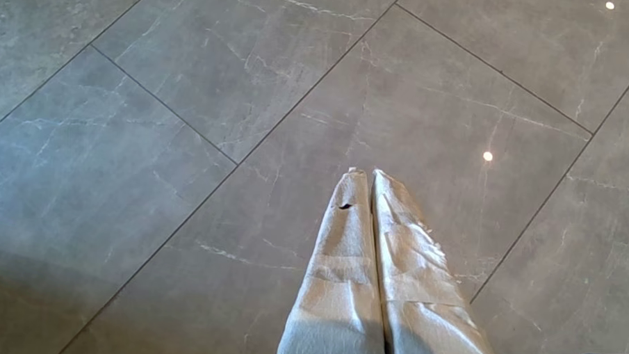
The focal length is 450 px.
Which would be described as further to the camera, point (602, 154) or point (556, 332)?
point (602, 154)

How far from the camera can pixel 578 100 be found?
76.7 centimetres

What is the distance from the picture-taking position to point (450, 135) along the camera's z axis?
75.3 centimetres

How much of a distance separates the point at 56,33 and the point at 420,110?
0.680 meters

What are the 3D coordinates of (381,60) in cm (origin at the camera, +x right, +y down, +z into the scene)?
(11.9, -20.5, 81.2)

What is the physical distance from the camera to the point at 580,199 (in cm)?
70.4

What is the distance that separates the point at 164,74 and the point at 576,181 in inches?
28.35

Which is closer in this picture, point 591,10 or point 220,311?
point 220,311

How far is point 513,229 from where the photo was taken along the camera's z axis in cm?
69.0

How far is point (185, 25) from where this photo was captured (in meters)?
0.855

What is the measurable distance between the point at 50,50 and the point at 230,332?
614 mm

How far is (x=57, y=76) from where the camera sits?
824 millimetres

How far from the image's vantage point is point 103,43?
847mm

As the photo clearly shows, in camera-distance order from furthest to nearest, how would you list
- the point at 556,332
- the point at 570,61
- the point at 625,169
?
the point at 570,61 → the point at 625,169 → the point at 556,332

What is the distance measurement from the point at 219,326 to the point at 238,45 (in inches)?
19.32

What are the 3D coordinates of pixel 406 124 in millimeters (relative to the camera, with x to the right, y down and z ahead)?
(154, -88, 764)

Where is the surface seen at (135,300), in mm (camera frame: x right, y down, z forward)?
(-269, 186, 672)

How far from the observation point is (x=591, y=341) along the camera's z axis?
24.63 inches

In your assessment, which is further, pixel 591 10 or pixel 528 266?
pixel 591 10

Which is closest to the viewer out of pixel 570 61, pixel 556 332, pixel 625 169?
pixel 556 332

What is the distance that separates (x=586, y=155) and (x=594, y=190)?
61mm

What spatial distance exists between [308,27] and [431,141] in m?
0.310

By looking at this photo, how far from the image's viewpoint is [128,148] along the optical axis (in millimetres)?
765
